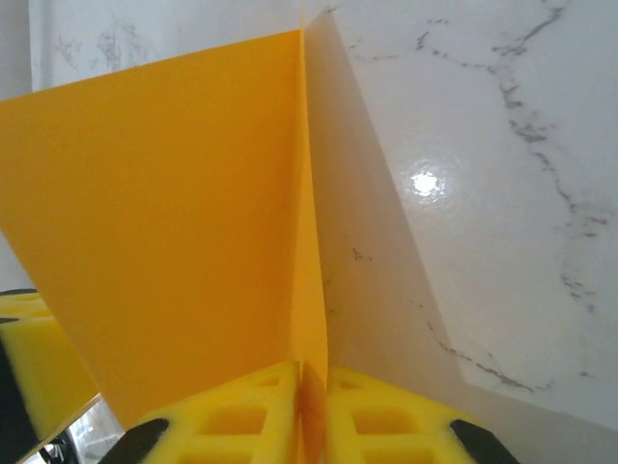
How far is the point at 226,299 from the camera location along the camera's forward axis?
107 mm

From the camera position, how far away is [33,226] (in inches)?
3.76

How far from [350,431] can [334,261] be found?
51 millimetres

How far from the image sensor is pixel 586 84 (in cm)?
6.1

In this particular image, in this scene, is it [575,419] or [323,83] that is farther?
[323,83]

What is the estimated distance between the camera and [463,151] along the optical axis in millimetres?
77

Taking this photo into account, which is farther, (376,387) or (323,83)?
(323,83)

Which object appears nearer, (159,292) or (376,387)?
(376,387)

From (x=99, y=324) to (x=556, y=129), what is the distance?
4.59 inches

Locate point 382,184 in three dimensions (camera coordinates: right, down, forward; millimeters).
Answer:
(18, -12, 92)

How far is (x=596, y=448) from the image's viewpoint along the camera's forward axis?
0.06m

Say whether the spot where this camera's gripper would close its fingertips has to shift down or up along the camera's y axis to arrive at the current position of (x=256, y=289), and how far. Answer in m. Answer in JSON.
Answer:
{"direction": "up", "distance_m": 0.021}

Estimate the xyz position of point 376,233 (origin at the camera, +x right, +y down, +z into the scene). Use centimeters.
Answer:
(1.7, 0.0, 9.4)

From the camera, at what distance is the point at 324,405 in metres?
0.07

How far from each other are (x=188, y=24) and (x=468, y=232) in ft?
0.48

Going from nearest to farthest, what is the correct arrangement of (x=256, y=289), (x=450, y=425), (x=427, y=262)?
(x=450, y=425)
(x=427, y=262)
(x=256, y=289)

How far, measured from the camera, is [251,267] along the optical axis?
10.7 cm

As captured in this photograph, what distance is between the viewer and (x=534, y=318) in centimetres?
6.9

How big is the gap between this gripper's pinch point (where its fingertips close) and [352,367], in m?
0.01

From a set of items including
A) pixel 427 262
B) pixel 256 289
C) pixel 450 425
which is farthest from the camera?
pixel 256 289

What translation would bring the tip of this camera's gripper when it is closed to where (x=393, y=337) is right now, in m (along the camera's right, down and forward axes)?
(0.020, -0.011, -0.001)

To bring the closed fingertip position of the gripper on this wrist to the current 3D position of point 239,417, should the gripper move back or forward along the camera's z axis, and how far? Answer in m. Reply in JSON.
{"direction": "back", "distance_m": 0.022}

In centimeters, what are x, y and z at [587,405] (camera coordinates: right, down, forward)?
(4.7, 2.9, 6.4)

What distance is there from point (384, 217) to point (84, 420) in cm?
40.0

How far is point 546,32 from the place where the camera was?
0.213 feet

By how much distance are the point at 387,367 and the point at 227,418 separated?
0.137 feet

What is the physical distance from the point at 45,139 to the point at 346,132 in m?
0.07
